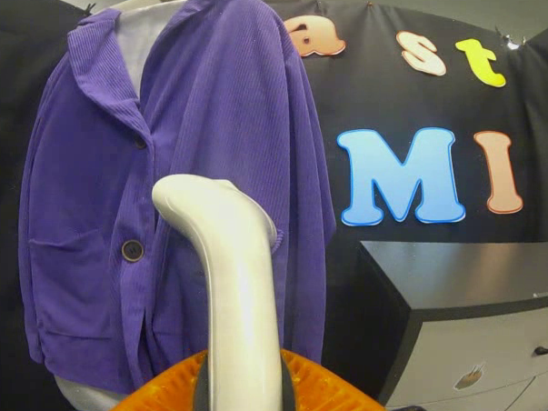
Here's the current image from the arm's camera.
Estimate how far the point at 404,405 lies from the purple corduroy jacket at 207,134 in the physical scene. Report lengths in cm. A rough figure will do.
39 cm
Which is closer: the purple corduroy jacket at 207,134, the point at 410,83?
The purple corduroy jacket at 207,134
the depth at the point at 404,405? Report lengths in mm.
230 mm
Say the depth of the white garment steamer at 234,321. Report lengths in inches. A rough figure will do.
4 in
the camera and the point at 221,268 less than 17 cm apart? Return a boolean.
True
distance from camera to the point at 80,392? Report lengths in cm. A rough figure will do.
27 cm
